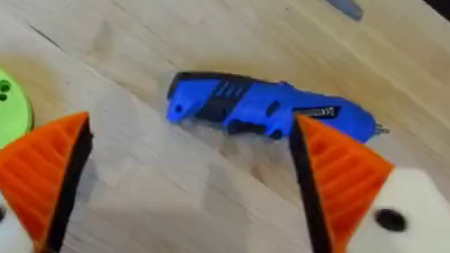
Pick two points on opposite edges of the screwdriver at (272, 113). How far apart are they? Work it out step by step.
Physical size ≈ 4.9 cm
Endpoints: (270, 138), (276, 82)
Size in the image = √((276 - 270)² + (138 - 82)²) = 56 px
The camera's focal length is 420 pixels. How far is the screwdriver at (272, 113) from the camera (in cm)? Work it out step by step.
Distance from the camera = focal length × physical size / size in the image = 420 × 4.9 / 56 = 36.8 cm
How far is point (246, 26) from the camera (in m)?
0.43
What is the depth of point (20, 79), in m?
0.34
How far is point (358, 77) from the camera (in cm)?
46.2
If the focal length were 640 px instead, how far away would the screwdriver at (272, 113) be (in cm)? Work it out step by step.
Distance from the camera = focal length × physical size / size in the image = 640 × 4.9 / 56 = 56.0 cm
